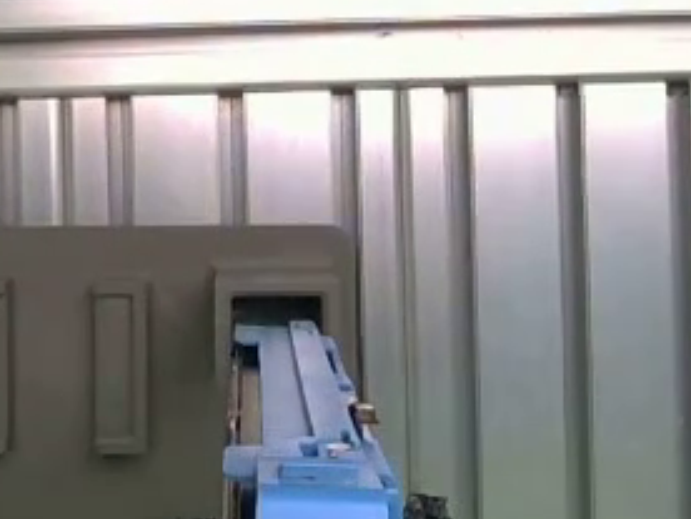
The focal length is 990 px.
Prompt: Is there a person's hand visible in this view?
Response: No, no hand is visible.

Prompt: From the camera, how far is the surface at <61, 41> in inches? A rough figure will do. Don't use digits.
Response: thirteen inches

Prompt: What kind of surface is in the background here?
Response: It is a pale, silvery metal-looking surface with long parallel grooves.

Prompt: Give me the depth of the surface at <91, 334>. (in inches) A rough figure will do. Don't use digits.
Response: thirteen inches

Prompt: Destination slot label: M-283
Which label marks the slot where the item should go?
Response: M-283

Prompt: How far does the point @ <46, 389> lie from the point of view of this shot in inches? A rough figure will do. Don't use digits.
Response: thirteen inches

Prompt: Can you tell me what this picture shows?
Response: A light blue mechanical part reaches up to a rectangular opening in a grey-brown panel, with a grooved silvery metal surface behind it.

